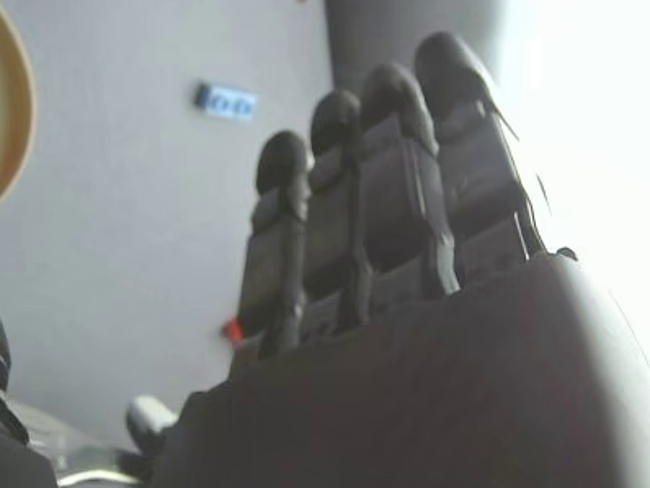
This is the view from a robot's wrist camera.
Operator: How far is the point at (152, 43) from me, looking through this camera?
Robot: The camera is 28.0 cm from the point at (152, 43).
Operator: Of the point at (382, 53) and the point at (142, 59), which sits deeper in the scene?
Robot: Probably the point at (382, 53).
Operator: Is the distance from the camera to the point at (616, 157) smaller than the distance from the camera to the point at (77, 88)? (yes/no)
Robot: no
Operator: At what distance from the camera does the point at (221, 48) appear?
Robot: It's about 30.7 cm away.
Operator: distance the point at (616, 157) and the point at (152, 43)
Robot: Close to 29.0 cm.
Operator: Looking at this photo, what's the depth of the point at (218, 115)?
Robot: Its depth is about 32.5 cm.
